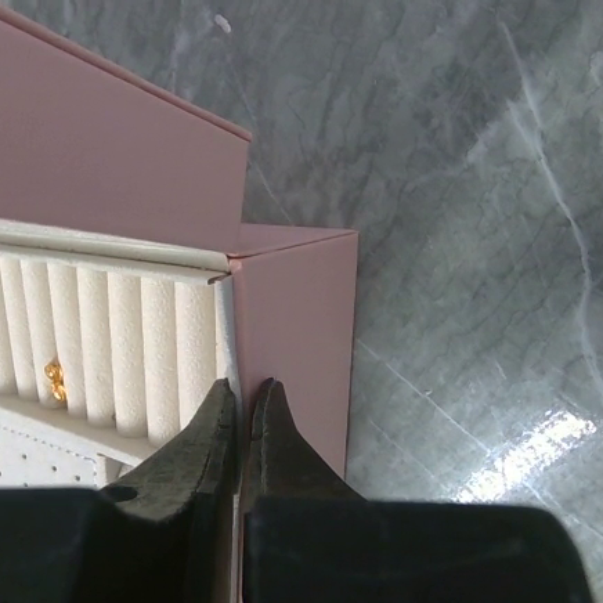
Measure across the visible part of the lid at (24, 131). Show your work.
Physical size ≈ 3.2 cm
Edge pixels: (12, 219), (40, 26)
Size in the image = √((40 − 12)² + (219 − 26)²) = 195 px
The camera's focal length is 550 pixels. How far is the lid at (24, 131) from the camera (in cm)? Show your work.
Depth = focal length × physical size ÷ size in the image = 550 × 3.2 ÷ 195 = 9.0 cm
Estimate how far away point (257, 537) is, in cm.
3.2
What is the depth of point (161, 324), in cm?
17.1
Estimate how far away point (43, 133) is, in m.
0.095
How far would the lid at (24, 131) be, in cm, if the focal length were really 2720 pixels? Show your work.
Depth = focal length × physical size ÷ size in the image = 2720 × 3.2 ÷ 195 = 44.6 cm
